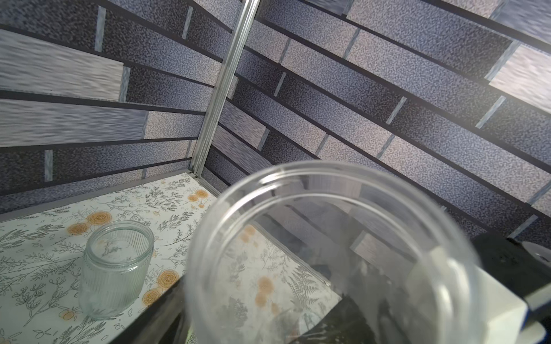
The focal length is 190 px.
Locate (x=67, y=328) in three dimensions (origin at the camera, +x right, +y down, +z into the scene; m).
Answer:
(-0.301, 0.211, 0.276)

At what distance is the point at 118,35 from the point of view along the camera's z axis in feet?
1.26

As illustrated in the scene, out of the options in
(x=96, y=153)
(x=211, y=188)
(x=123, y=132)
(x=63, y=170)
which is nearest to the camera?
(x=63, y=170)

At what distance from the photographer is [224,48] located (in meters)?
0.62

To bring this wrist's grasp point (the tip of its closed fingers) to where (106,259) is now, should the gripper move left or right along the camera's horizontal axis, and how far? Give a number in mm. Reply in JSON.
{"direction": "left", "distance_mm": 224}

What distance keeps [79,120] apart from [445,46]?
2.671 ft

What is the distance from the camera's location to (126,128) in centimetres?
49.1

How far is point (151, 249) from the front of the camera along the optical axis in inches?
11.31

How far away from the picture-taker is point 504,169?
0.45 m

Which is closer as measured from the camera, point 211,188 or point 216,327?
point 216,327

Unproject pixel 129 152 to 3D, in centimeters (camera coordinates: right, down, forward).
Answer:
(-40.8, -4.8, 52.8)

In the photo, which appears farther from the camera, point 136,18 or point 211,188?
point 211,188

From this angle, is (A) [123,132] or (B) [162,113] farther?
(B) [162,113]

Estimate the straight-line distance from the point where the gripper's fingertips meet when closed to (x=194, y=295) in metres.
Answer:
0.04

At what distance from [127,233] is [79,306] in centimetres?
13.7

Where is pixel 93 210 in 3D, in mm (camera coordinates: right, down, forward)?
(-414, 83, 431)

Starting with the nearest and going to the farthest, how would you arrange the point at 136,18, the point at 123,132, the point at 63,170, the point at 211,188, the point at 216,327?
the point at 216,327
the point at 136,18
the point at 63,170
the point at 123,132
the point at 211,188

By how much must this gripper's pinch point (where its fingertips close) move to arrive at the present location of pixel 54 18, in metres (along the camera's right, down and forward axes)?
(-0.355, -0.276, 0.210)

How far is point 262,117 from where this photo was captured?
2.133 feet

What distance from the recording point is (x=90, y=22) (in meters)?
0.34

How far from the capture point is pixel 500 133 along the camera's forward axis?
437 mm

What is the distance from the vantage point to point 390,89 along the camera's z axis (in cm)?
49.7

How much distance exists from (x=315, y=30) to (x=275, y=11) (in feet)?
0.45

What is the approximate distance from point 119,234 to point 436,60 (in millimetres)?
709

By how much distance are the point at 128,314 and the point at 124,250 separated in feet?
0.43

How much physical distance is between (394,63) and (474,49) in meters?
0.15

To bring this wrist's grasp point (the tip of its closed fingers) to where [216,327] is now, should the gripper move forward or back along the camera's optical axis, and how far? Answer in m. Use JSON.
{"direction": "back", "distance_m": 0.019}
